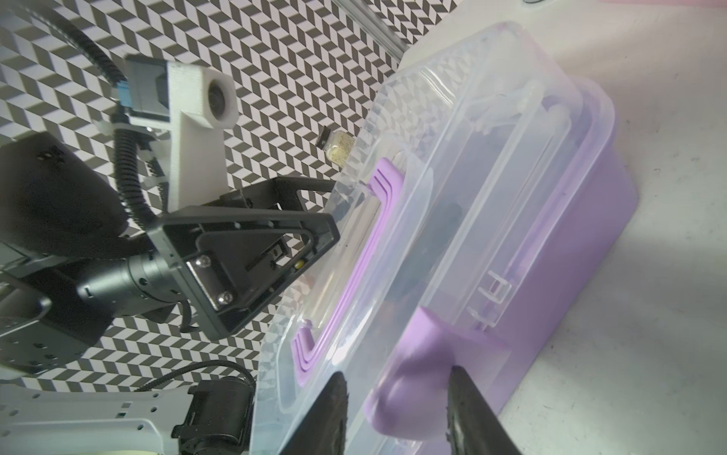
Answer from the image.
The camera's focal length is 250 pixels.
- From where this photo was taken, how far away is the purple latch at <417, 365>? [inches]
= 3.5
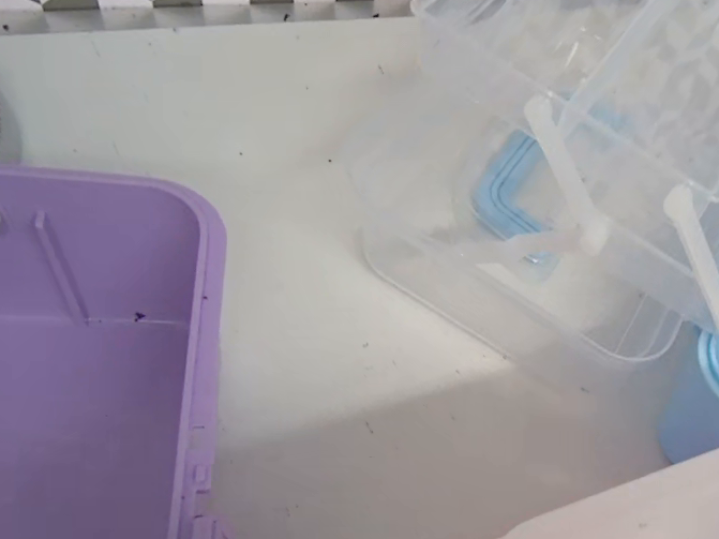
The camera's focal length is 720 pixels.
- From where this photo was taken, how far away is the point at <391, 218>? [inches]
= 14.0
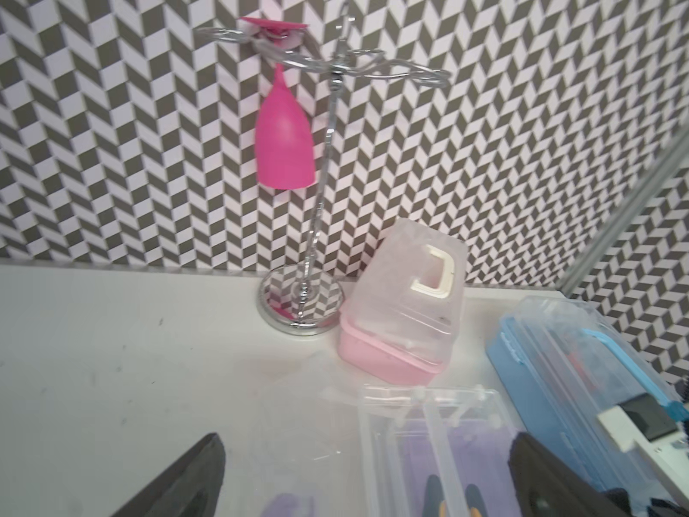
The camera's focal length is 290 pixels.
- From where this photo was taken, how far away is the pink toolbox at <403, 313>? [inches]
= 14.1
